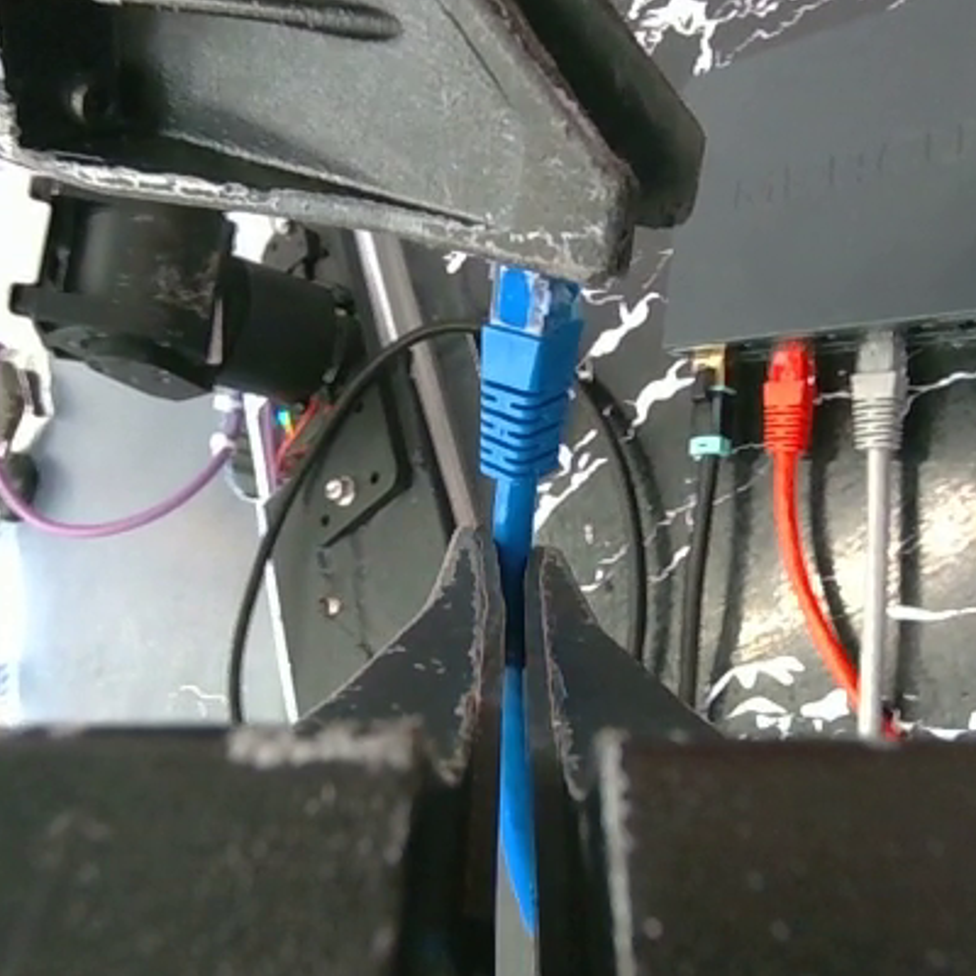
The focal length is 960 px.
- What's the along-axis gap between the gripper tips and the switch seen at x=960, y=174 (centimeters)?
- 14.0 centimeters
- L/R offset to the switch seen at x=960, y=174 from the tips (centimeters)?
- 11.9 centimeters right
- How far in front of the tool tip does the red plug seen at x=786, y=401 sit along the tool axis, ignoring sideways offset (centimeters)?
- 11.5 centimeters
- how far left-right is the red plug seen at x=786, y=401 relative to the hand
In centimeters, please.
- 8.1 centimeters right
